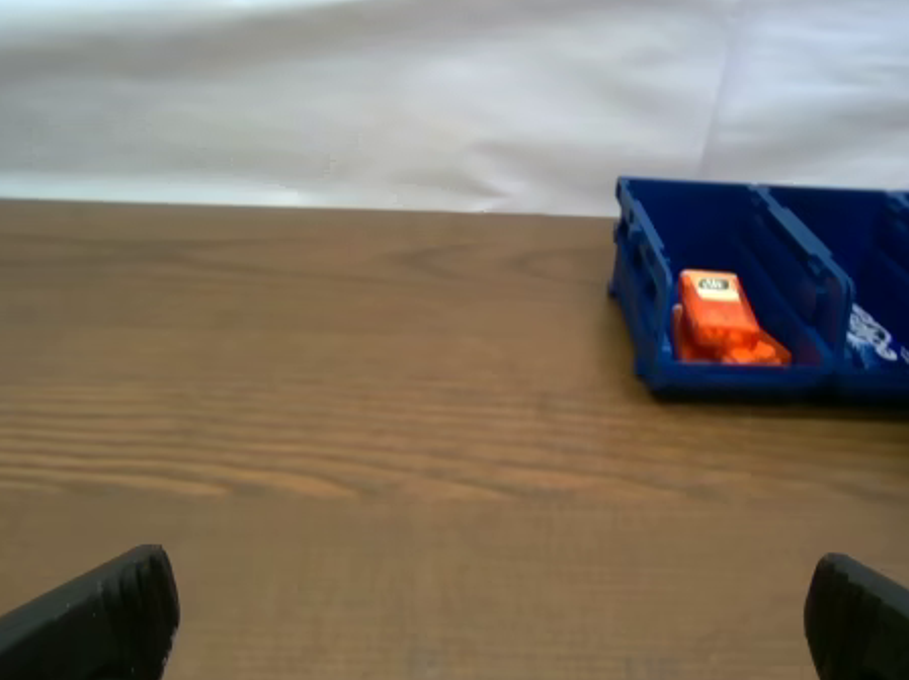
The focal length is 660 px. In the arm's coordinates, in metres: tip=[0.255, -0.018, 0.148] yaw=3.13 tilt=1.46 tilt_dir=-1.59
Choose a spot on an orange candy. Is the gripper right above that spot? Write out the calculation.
Orange candy: pixel (723, 318)
Where the gripper would land: below the image
Gap right in the image ≈ 0.130 m
Gap up in the image ≈ 0.276 m
Image right, in the arm's axes = (cos(yaw), sin(yaw)) = (cos(3.13), sin(3.13)) = (-1.000, 0.012)
Image up, in the arm's axes = (-sin(yaw), cos(yaw)) = (-0.012, -1.000)
Move = gap right × image right + gap up × image up = 0.130 × (-1.000, 0.012) + 0.276 × (-0.012, -1.000) = (-0.133, -0.274) m
Target = tip + move = (0.255, -0.018) + (-0.133, -0.274) = (0.122, -0.292) m
Length of the move = √((-0.133)² + (-0.274)²) = 0.305 m
Lined up (within 0.02 m)? 0.305 ≥ 0.02, so no
